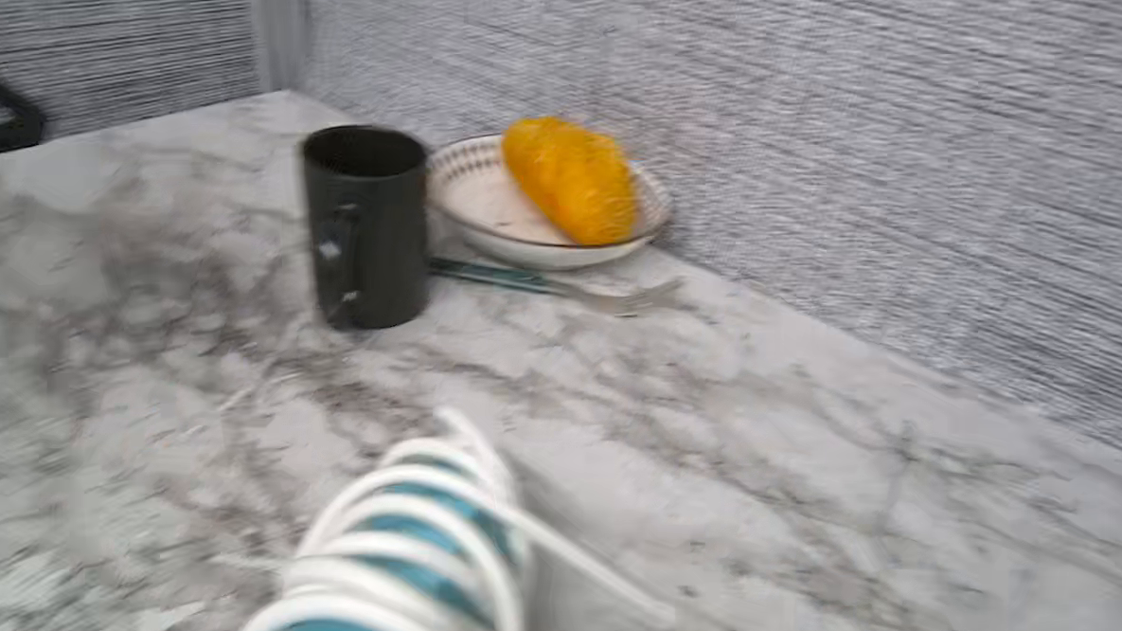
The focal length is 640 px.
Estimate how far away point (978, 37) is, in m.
0.385
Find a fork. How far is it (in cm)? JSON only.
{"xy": [512, 278], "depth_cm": 50.3}
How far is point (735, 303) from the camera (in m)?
0.532
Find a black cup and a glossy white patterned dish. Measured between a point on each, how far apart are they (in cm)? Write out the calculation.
Black cup: at (348, 194), depth ~ 37.4 cm
Glossy white patterned dish: at (474, 194), depth ~ 57.0 cm
Offset in the image plane ~ 8.1 cm
Depth offset = 57.0 - 37.4 = 19.6 cm
Straight-line distance = sqrt(offset in the image plane**2 + depth offset**2) = sqrt(8.1**2 + 19.6**2) = 21.2 cm
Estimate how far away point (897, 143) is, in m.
0.430
